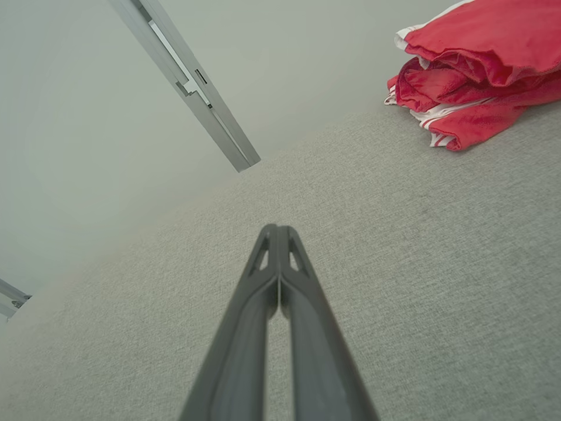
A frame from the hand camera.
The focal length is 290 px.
Comparing the surface at (91, 319) and the surface at (467, 330), the more distant object is the surface at (91, 319).
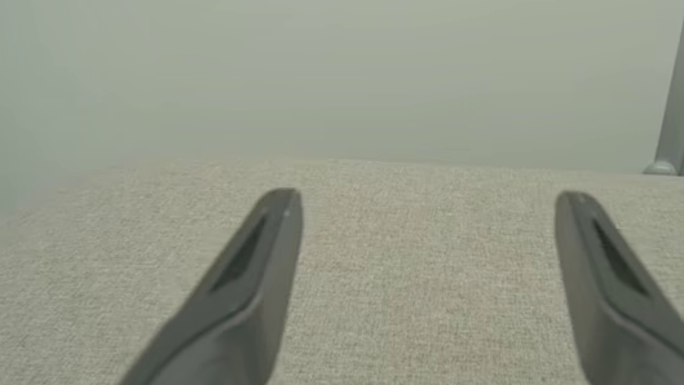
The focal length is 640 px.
Comparing the surface at (264, 151) and the surface at (83, 321), the more distant object is the surface at (264, 151).
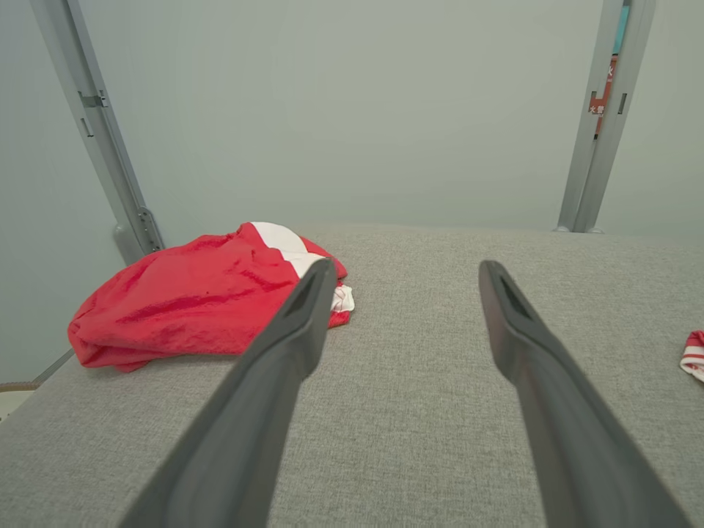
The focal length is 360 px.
Comparing the surface at (193, 207) and the surface at (695, 362), the more distant object is the surface at (193, 207).
